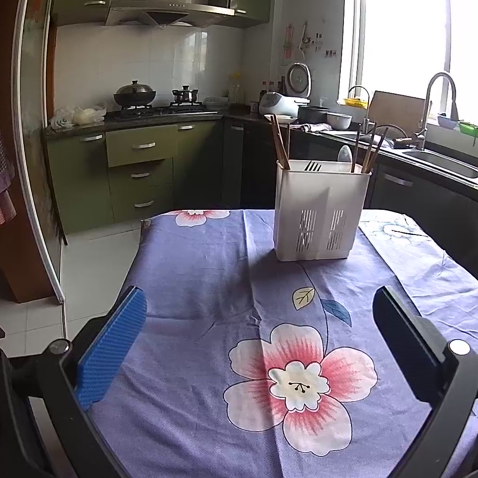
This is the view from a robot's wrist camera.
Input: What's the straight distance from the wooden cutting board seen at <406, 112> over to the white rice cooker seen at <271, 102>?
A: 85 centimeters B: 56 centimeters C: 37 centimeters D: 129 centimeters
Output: A
